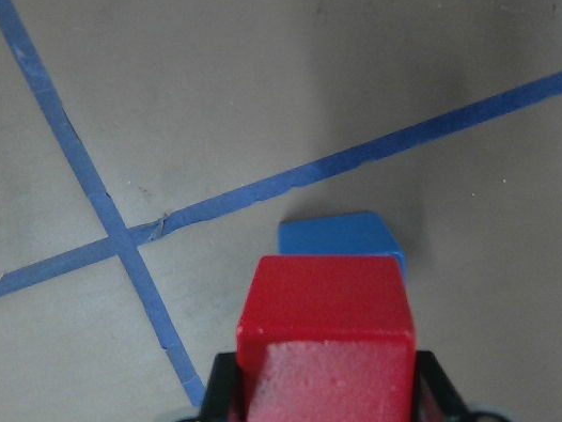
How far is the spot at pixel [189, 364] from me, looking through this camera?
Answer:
approximately 263 millimetres
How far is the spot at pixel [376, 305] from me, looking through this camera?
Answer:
approximately 143 millimetres
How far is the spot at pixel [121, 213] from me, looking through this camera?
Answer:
approximately 236 millimetres
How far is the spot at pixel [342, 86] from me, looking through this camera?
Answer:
approximately 217 millimetres
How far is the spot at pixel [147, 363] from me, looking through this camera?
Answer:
approximately 263 millimetres
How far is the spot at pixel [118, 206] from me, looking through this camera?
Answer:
approximately 235 millimetres
